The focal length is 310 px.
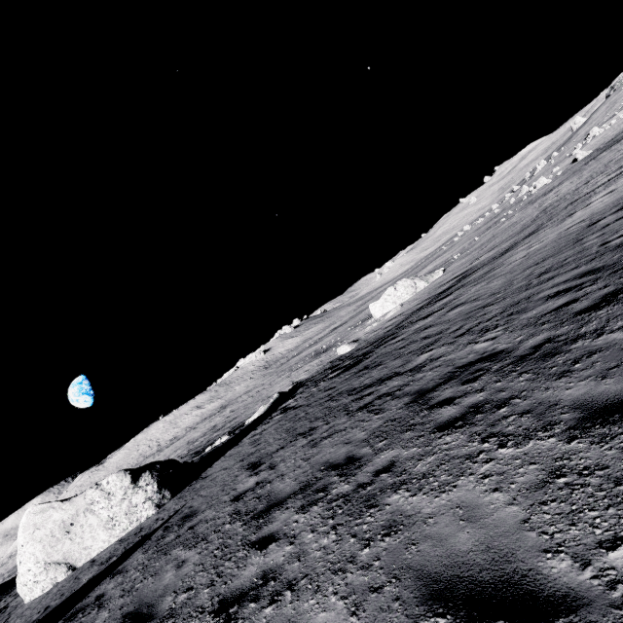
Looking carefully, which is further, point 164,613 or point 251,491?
point 251,491

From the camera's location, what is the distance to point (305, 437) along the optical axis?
31.9 ft

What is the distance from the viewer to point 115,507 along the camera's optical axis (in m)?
11.8

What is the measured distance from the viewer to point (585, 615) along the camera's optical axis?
2012 mm

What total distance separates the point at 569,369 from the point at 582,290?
13.5 feet

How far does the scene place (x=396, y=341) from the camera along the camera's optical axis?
655 inches

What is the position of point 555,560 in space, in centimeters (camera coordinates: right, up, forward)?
(189, -193, 242)

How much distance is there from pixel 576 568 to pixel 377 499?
2545 millimetres

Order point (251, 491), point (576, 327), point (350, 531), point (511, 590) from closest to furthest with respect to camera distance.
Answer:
point (511, 590) → point (350, 531) → point (576, 327) → point (251, 491)

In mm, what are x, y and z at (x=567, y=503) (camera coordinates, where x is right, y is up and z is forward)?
(2286, -1720, 2787)

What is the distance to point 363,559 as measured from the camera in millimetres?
3559

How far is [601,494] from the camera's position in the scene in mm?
2684

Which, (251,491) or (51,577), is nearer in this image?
(251,491)

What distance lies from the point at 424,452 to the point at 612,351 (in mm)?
3128

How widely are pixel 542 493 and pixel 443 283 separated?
26.7m

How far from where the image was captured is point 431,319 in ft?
53.2

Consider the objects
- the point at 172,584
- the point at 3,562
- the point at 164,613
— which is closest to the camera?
the point at 164,613

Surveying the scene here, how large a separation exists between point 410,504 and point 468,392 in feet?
9.57

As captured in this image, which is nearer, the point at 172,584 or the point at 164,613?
the point at 164,613

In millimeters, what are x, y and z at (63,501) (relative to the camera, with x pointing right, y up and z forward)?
(-9072, -6969, 11406)

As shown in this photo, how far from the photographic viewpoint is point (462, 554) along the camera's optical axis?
9.55 ft

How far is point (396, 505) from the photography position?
411cm

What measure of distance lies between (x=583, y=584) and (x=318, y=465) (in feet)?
17.3
